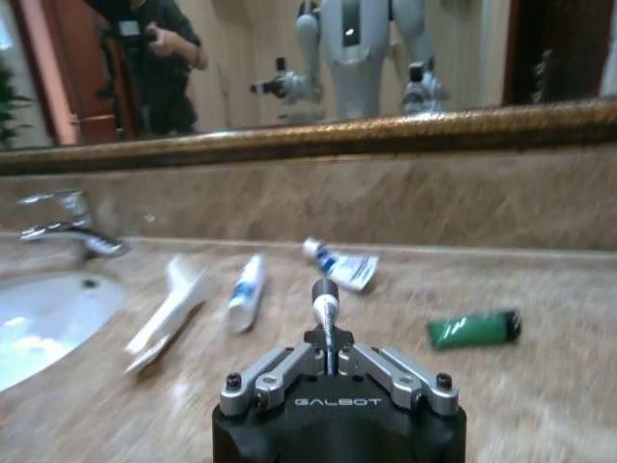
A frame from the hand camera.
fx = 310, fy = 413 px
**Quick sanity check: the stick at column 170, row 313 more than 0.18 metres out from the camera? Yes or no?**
yes

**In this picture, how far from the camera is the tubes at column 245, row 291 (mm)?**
441 millimetres

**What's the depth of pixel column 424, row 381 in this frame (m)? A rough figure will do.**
0.14 metres

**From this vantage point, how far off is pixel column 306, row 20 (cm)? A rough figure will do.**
127 centimetres

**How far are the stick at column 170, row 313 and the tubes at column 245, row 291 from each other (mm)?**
101 millimetres

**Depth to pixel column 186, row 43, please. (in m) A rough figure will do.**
1.43 metres

